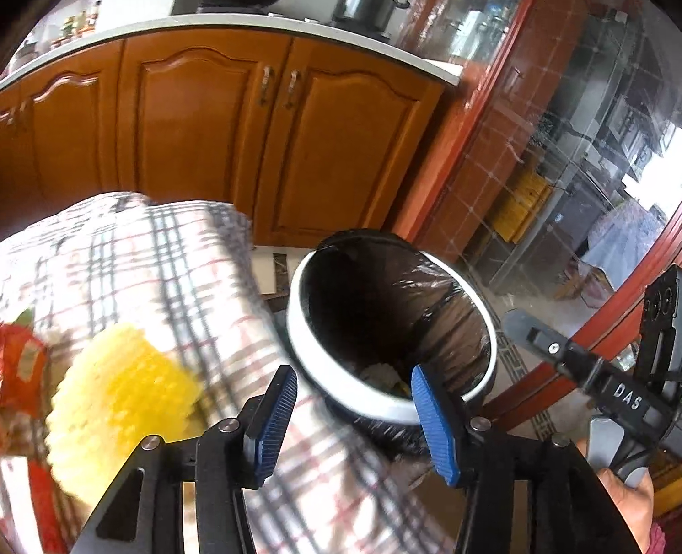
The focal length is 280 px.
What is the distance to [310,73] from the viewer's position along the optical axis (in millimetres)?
576

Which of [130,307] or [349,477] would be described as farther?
[130,307]

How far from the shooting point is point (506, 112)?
582 mm

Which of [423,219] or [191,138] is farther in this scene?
[423,219]

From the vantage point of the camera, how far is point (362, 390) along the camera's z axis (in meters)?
0.169

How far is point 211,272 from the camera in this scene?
238 millimetres

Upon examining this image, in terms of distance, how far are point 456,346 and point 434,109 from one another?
0.710 meters

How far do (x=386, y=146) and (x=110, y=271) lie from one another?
2.482ft

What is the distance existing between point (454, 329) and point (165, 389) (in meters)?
0.281

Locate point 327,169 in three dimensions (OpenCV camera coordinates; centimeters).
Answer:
(-4.0, -31.1, 78.9)

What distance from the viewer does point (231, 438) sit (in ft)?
0.217

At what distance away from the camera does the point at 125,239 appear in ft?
0.789

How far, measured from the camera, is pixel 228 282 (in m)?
0.236

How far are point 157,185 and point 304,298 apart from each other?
29.51 inches

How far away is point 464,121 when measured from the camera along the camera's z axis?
0.647m

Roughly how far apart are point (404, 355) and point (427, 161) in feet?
2.265

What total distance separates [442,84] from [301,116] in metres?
0.401

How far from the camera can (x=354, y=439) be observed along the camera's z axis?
0.176 metres

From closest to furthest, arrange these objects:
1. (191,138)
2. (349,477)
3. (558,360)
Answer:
(558,360)
(349,477)
(191,138)

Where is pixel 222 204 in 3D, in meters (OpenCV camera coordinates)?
(-0.161, -0.101, 0.359)

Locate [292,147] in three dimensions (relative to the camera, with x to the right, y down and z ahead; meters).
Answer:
(-0.135, -0.353, 0.716)

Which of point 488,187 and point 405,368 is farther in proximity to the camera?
point 488,187

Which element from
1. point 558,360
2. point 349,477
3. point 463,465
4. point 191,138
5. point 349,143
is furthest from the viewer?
point 349,143
